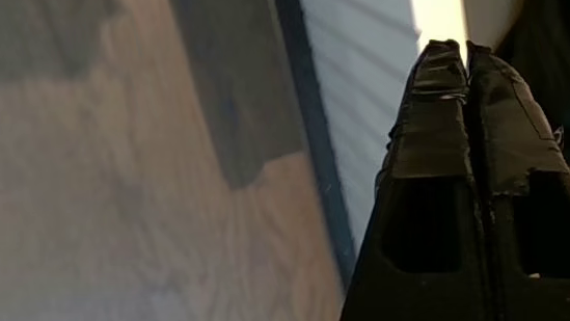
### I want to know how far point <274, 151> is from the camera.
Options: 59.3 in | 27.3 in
27.3 in

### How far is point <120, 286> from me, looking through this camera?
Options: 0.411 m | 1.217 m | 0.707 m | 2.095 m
0.707 m

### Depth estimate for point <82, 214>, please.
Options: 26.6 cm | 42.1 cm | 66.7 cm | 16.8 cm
66.7 cm

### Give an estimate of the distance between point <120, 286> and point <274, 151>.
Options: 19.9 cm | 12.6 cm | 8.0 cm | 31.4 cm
19.9 cm

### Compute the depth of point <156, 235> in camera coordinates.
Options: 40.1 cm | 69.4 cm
69.4 cm

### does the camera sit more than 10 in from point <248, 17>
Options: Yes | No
Yes

